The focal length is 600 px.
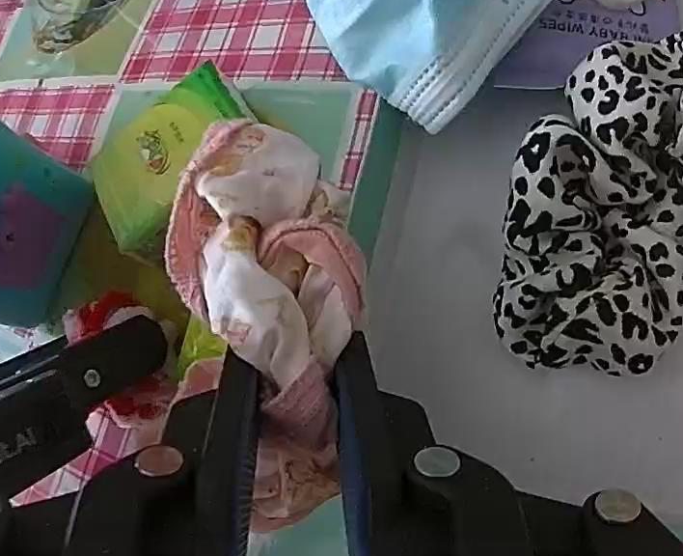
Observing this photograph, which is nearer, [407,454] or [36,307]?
[407,454]

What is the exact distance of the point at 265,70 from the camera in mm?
224

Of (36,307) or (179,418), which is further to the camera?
(36,307)

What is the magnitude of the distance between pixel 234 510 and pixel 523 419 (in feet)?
0.34

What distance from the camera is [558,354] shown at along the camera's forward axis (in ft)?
0.46

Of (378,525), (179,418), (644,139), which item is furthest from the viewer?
(644,139)

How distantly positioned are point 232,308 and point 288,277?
1.3 centimetres

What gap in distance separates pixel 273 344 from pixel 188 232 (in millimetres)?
33

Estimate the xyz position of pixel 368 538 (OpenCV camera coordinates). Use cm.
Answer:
(0.4, 3.5, 7.5)

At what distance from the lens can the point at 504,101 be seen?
0.598 feet

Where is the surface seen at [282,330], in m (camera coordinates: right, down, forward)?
(-0.011, 0.010, 0.108)

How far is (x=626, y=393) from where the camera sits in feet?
0.49

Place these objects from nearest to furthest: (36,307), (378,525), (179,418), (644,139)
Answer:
(378,525)
(179,418)
(644,139)
(36,307)

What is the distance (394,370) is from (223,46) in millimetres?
154

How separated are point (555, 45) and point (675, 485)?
0.13 meters

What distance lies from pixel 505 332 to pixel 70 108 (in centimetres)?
22.6

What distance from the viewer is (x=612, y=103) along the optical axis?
128 mm

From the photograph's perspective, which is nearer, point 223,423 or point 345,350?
point 223,423

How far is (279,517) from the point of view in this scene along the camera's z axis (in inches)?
4.80

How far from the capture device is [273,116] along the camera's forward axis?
21.6 cm

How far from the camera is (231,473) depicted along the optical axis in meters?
0.08

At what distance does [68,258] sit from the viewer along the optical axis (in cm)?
23.1

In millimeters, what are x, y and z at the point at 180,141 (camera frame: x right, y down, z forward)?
(-55, -47, 195)
